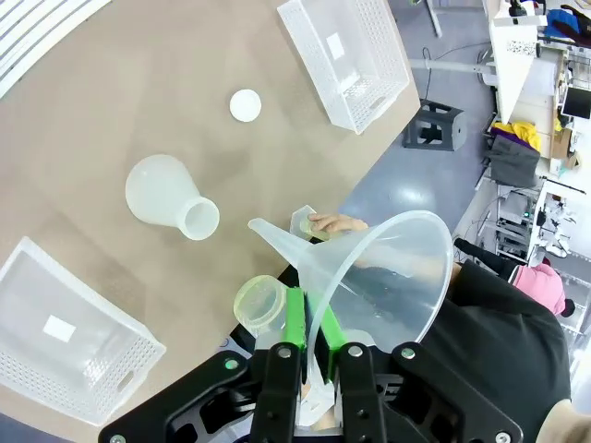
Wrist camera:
Question: How far is the funnel at column 384, row 277 to point column 229, row 42? Round it.
Answer: Measured point to point, the funnel at column 384, row 277 and point column 229, row 42 are 46 cm apart.

Question: The funnel at column 384, row 277 — depth? Round it.
Answer: Relative to the camera, the funnel at column 384, row 277 sits at a depth of 19 cm.

Question: Let me check the distance from point column 406, row 165 to point column 511, row 213. Round it.
Answer: The segment joining point column 406, row 165 and point column 511, row 213 has a length of 305 cm.

Question: what is distance of point column 229, row 42 to the camera
Round it.
Answer: Point column 229, row 42 is at a depth of 47 cm.

